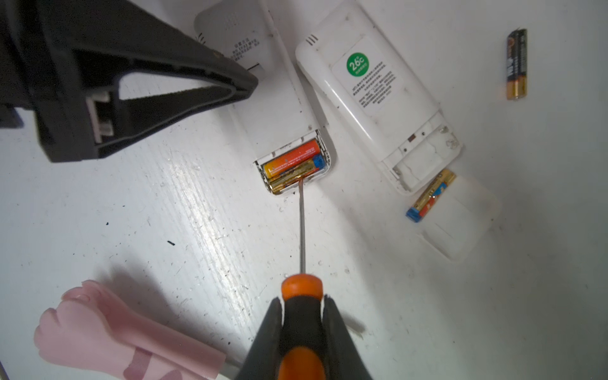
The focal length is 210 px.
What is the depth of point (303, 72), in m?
0.156
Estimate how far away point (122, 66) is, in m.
0.063
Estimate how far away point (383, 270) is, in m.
0.166
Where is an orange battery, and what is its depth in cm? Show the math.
Position in the image: (305, 152)
Endpoints: (265, 172), (318, 145)
Size in pixels = √((318 - 265)² + (172 - 145)²) = 59 px
Real size ≈ 4.2 cm
Distance = focal length · real size / size in pixels = 210 · 4.2 / 59 = 14.9 cm
